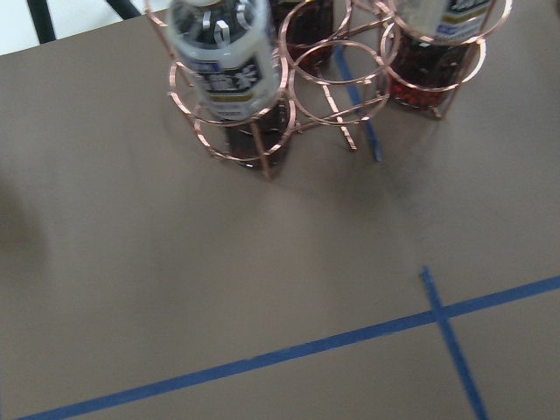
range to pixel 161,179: 16.0 inches
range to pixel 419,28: 12.0 inches
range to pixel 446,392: 12.7 inches
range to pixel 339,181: 15.2 inches
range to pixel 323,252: 14.4 inches
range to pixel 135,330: 14.3 inches
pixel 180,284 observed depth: 14.6 inches
